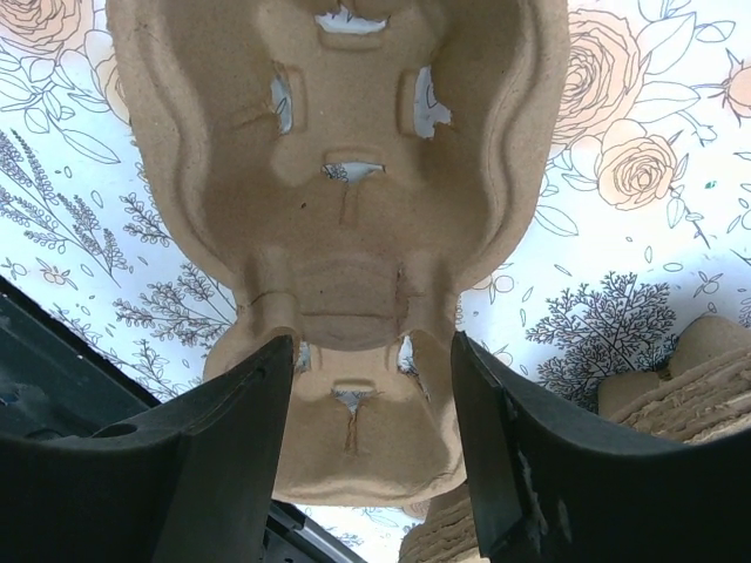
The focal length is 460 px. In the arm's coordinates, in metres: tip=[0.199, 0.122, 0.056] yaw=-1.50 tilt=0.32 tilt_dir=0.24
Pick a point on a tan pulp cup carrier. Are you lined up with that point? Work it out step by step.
Tan pulp cup carrier: at (350, 269)
Going straight down, the gripper lands at: (373, 333)
Gap right in the picture ≈ -0.007 m
Gap up in the picture ≈ 0.022 m
Picture right, in the arm's axes = (cos(yaw), sin(yaw)) = (cos(-1.50), sin(-1.50)) = (0.071, -0.997)
Picture up, in the arm's axes = (-sin(yaw), cos(yaw)) = (0.997, 0.071)
Move = gap right × picture right + gap up × picture up = -0.007 × (0.071, -0.997) + 0.022 × (0.997, 0.071) = (0.021, 0.009) m
Target = tip + move = (0.199, 0.122) + (0.021, 0.009) = (0.220, 0.131) m
Length of the move = √(0.021² + 0.009²) = 0.023 m
Lined up (within 0.02 m)? 0.023 ≥ 0.02, so no
